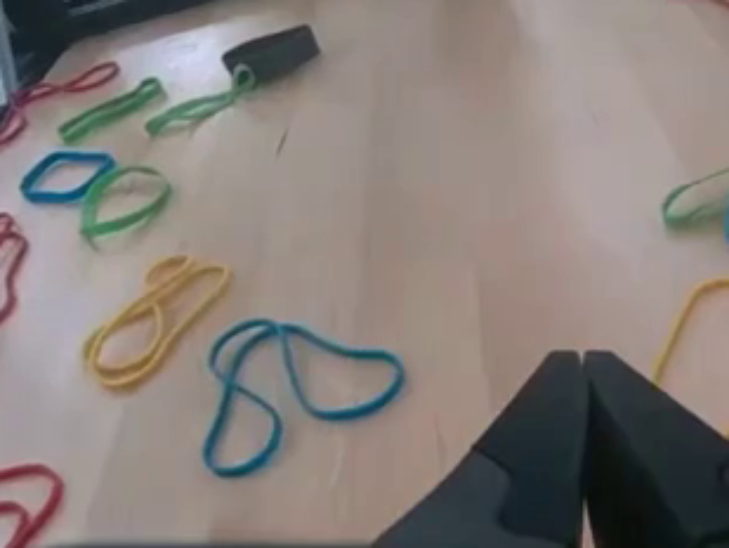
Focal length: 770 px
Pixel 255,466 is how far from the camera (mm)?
266 millimetres
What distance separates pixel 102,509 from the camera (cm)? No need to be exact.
28 centimetres
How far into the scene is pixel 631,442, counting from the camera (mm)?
78 millimetres
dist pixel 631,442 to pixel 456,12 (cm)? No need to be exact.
47 centimetres
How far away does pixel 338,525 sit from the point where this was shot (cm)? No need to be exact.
24 centimetres
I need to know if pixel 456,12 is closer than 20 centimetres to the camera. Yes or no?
No
